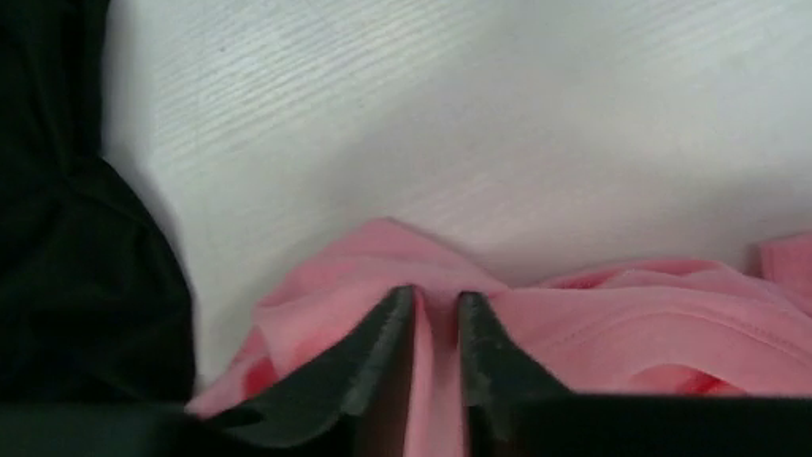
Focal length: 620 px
remaining end effector advance to the cloth @ [73, 305]: 6.1 cm
the cloth @ [73, 305] side relative to gripper (left/right): left
